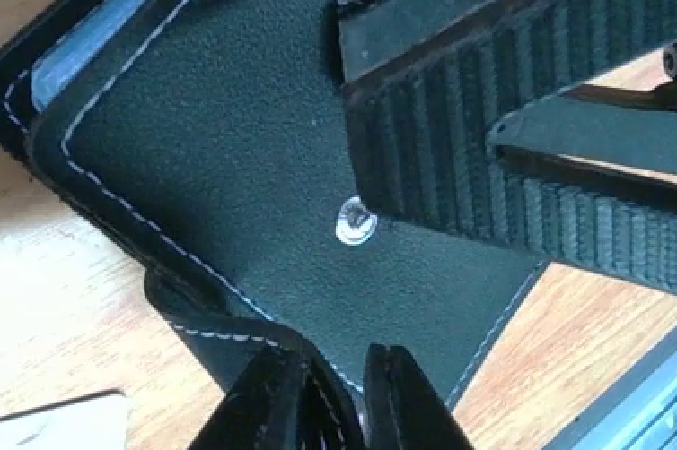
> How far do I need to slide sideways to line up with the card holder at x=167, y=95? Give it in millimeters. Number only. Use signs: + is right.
-22
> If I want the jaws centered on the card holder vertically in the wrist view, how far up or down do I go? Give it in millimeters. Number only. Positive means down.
-36
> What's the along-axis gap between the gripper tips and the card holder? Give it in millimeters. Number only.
16
